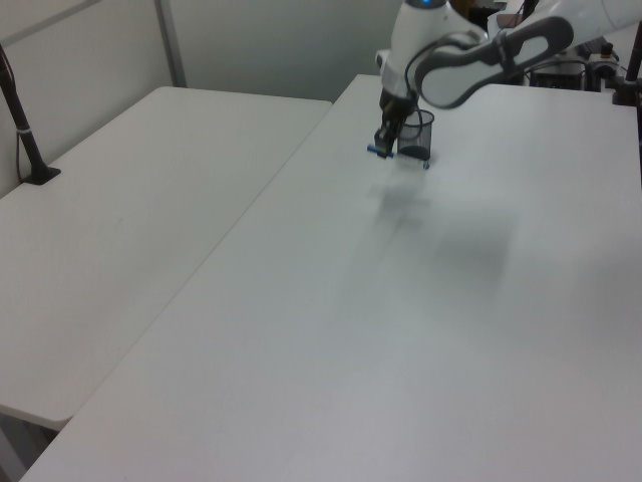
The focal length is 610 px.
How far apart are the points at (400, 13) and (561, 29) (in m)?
0.28
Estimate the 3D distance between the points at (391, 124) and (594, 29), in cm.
41.3
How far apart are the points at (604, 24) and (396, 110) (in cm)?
40.1
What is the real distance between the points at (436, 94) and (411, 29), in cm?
13.3
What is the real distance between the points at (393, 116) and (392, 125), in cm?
1.9
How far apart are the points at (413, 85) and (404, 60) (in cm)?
5.5
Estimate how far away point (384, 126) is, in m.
1.23
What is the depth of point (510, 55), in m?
0.95
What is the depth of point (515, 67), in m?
0.96
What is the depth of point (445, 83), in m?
1.00
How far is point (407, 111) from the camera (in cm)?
120.0
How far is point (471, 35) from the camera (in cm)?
105.4
